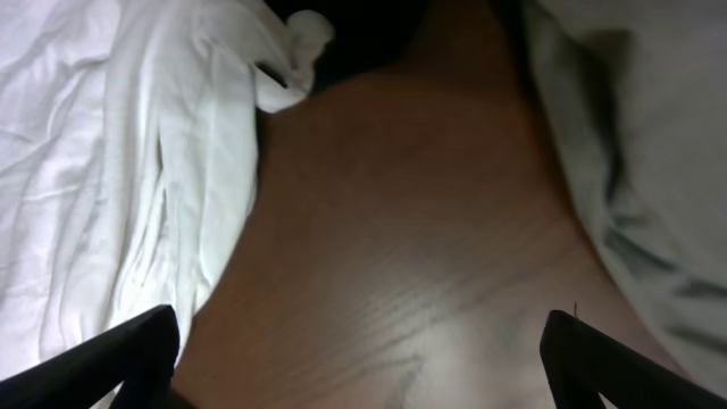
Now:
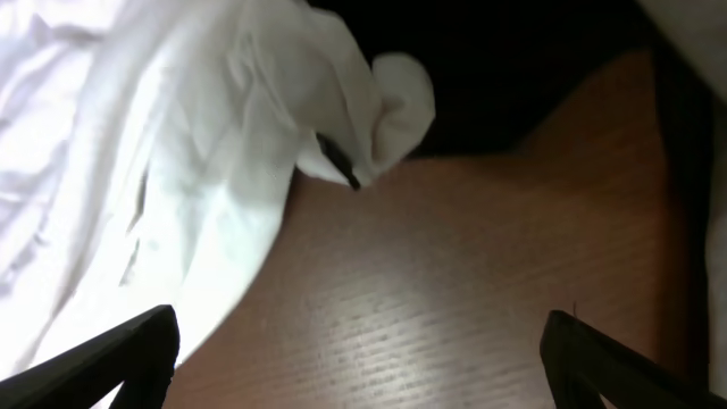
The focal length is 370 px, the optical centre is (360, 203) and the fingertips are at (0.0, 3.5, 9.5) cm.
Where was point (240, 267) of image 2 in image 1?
[236, 191]
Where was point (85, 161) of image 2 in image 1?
[117, 133]
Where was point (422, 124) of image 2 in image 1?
[317, 44]
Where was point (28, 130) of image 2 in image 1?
[73, 135]
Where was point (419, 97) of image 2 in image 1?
[318, 29]
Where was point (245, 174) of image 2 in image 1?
[224, 115]
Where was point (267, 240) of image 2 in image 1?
[251, 164]
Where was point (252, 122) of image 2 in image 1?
[219, 76]
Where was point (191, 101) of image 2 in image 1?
[176, 72]
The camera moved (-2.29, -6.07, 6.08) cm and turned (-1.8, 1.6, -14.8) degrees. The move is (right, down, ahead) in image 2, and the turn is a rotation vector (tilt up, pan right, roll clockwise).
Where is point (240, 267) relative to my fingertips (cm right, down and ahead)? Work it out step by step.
In image 1: (236, 191)
Lens distortion: small
Corrected for the turn = (236, 191) rotated by (1.8, -1.6, 14.8) degrees = (233, 146)
Disparity in y = 146 - 267 = -121 px
Pixels from centre = 146 - 203 = -57 px
Depth = (focal length * move down - pixels from centre * move ahead) / disparity = (370 * (-6.07) - (-57) * 6.08) / (-121) = (-2245.9 - (-346.56)) / (-121) = -1899.34 / (-121) = 15.7 cm
Right of the camera = (x - centre x) * depth / focal length = (240 - 360) * 15.7 / 370 = -5.1 cm
Down from the camera = (y - centre y) * depth / focal length = (267 - 203) * 15.7 / 370 = 2.7 cm
Offset = (right, down, depth) - fingertips = (-5.1, 2.7, 15.7) - (0.0, 3.5, 9.5) = (-5.1, -0.8, 6.2) cm
Between the fingers? no
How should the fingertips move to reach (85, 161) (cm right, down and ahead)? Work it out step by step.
In image 1: (117, 133)
Lens distortion: small
Corrected for the turn = (117, 133) rotated by (1.8, -1.6, 14.8) degrees = (128, 57)
Disparity in y = 57 - 161 = -104 px
Pixels from centre = 57 - 203 = -146 px
Depth = (focal length * move down - pixels from centre * move ahead) / disparity = (370 * (-6.07) - (-146) * 6.08) / (-104) = (-2245.9 - (-887.68)) / (-104) = -1358.22 / (-104) = 13.1 cm
Right of the camera = (x - centre x) * depth / focal length = (85 - 360) * 13.1 / 370 = -9.7 cm
Down from the camera = (y - centre y) * depth / focal length = (161 - 203) * 13.1 / 370 = -1.5 cm
Offset = (right, down, depth) - fingertips = (-9.7, -1.5, 13.1) - (0.0, 3.5, 9.5) = (-9.7, -5.0, 3.6) cm
Between the fingers? no
